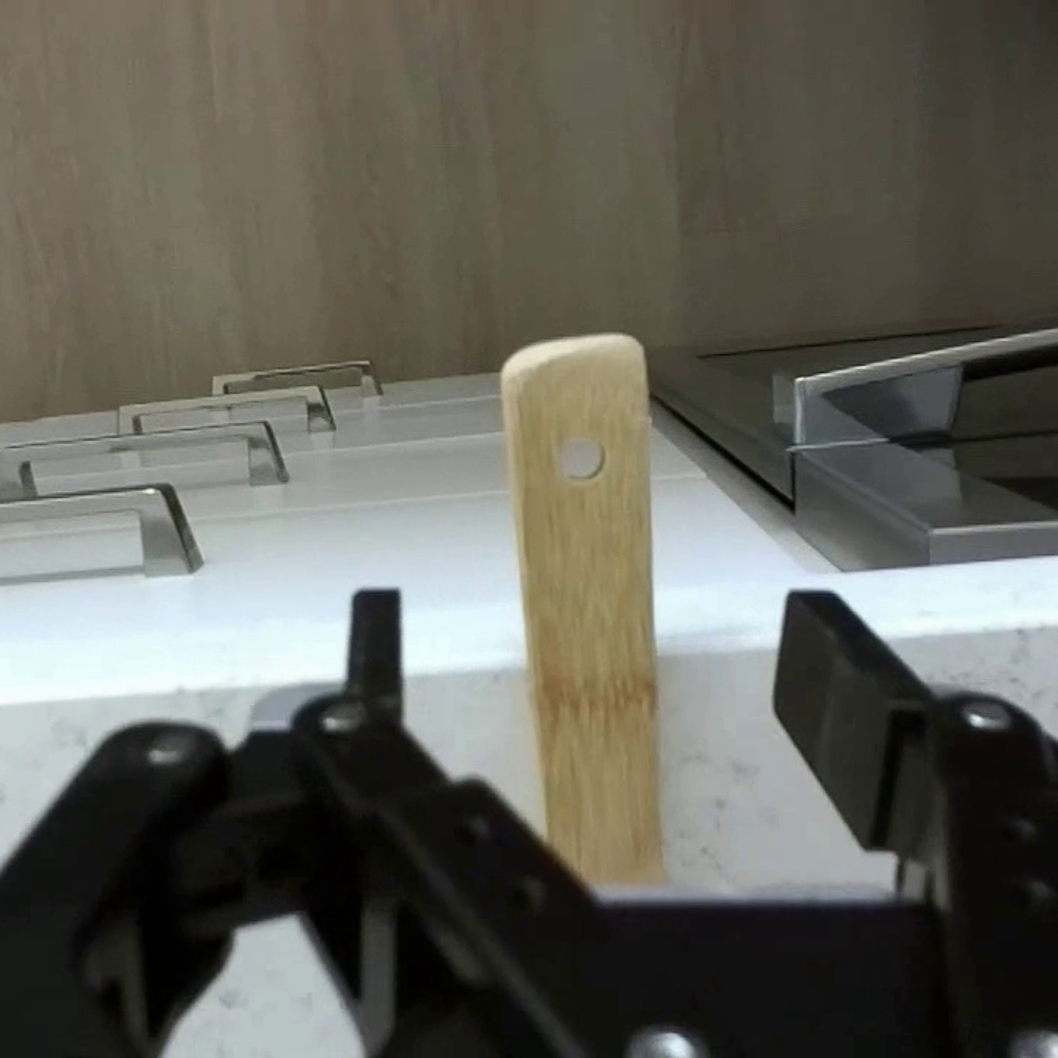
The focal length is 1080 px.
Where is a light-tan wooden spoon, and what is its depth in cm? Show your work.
Position in the image: (591, 588)
Opposite edges: (522, 619), (654, 608)
Apparent size = sqrt((654 - 522)**2 + (619 - 608)**2) = 132 px
Physical size ~ 2.4 cm
Distance from the camera = focal length * physical size / apparent size = 1080 * 2.4 / 132 = 19.6 cm
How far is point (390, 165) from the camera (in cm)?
111.5
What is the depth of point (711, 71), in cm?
106.3
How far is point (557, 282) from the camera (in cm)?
112.4
